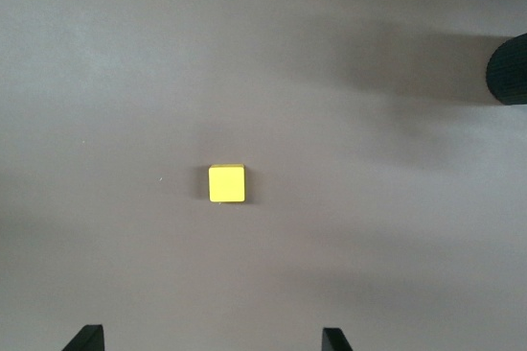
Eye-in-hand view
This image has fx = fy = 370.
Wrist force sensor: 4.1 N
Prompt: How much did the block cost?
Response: The photo can't tell me that.

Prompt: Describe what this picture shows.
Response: A small block sits on a plain grey surface, with two dark gripper tips at the bottom edge and part of a dark rounded object at the upper right.

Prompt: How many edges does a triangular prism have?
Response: A triangular prism has nine edges.

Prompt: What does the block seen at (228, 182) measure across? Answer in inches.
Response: 2.1 in.

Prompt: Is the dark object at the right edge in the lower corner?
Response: No, it's in the upper right.

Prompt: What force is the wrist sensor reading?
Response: The wrist sensor is reading 4.1 N.

